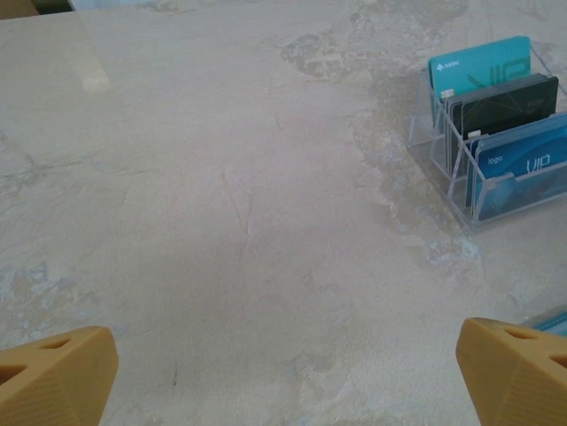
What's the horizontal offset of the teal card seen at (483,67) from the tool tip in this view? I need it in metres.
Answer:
0.157 metres right.
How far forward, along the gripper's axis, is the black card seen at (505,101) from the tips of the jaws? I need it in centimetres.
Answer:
Roughly 19.6 centimetres.
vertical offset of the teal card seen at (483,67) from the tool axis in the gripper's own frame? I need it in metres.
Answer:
0.055 metres up.
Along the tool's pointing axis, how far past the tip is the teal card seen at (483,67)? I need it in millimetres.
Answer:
Roughly 222 millimetres.
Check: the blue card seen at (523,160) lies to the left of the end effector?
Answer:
No.
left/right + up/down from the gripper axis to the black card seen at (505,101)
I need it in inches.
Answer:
6.5 inches right; 1.3 inches up.
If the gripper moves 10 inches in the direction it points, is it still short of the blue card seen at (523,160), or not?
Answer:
No.
